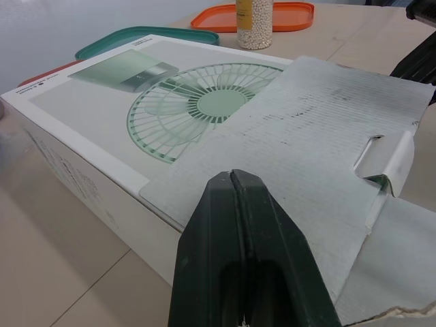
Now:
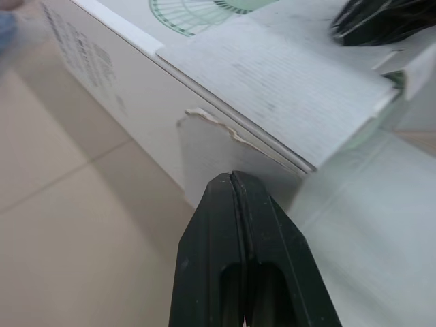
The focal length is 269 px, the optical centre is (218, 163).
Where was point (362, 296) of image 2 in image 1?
out of view
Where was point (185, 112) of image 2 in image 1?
hidden
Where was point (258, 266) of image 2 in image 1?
on the gripper
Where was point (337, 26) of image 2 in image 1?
moved
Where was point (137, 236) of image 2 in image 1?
out of view
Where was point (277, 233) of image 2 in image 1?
on the gripper
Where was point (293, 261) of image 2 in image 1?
on the gripper
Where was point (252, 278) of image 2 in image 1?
on the gripper
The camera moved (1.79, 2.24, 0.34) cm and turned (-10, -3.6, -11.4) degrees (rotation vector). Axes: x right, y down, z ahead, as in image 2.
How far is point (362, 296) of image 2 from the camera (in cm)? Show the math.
Same point in image 1: out of view, so can't triangulate
Estimated depth ≈ 14.0 cm
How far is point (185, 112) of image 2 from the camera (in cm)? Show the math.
Same point in image 1: hidden, so can't triangulate
Estimated depth ≈ 10.9 cm
